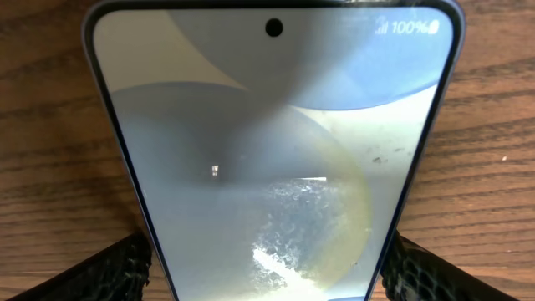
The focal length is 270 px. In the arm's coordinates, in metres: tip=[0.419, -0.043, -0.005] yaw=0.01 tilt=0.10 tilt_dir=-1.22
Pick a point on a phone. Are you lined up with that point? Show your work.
Phone: pixel (272, 96)
Where the gripper would land: (265, 247)
Gap right in the picture ~ 0.002 m
Gap up in the picture ~ 0.057 m
Picture right, in the arm's axes = (cos(yaw), sin(yaw)) = (cos(0.01), sin(0.01)) = (1.000, 0.010)
Picture up, in the arm's axes = (-sin(yaw), cos(yaw)) = (-0.010, 1.000)
Move = gap right * picture right + gap up * picture up = 0.002 * (1.000, 0.010) + 0.057 * (-0.010, 1.000) = (0.001, 0.057) m
Target = tip + move = (0.419, -0.043) + (0.001, 0.057) = (0.420, 0.014) m
Distance to move = sqrt(0.001**2 + 0.057**2) = 0.057 m
Lined up (within 0.02 m)? 0.057 >= 0.02, so no
